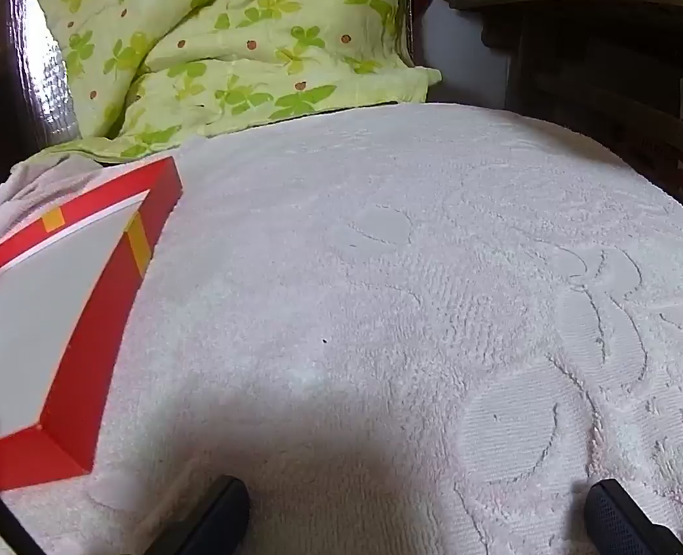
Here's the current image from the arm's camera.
> Which is nearest the camera out of the spot at (413, 384) and the spot at (111, 133)?
the spot at (413, 384)
> Is the spot at (465, 338) less than 2.5 inches away from where the picture was taken? (yes/no)
no
> Is it the case that the spot at (550, 527) is closer to the camera than the spot at (622, 239)? (yes/no)
yes
> please estimate depth for the spot at (542, 231)
Report lengths in inches.
8.0 inches
> How far away from the viewer does the spot at (412, 185) sit in inches?
10.6 inches
> Estimate how far the spot at (412, 185) lies from the spot at (465, 338) in the physical scene. Report lengths in inches.
5.9 inches
